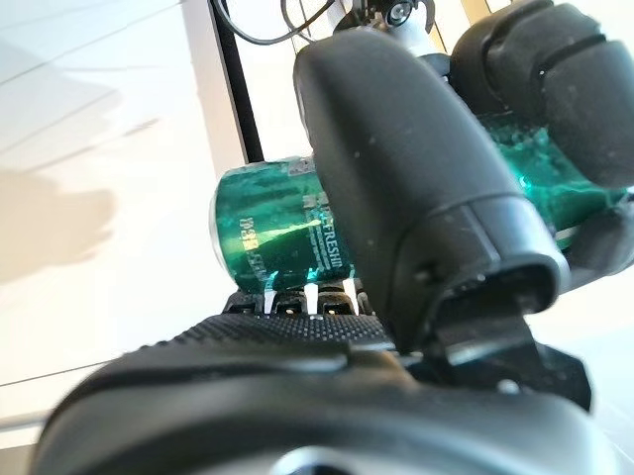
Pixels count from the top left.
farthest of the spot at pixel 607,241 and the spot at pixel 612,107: spot at pixel 607,241
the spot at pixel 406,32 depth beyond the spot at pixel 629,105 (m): 0.105
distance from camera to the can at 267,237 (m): 0.113
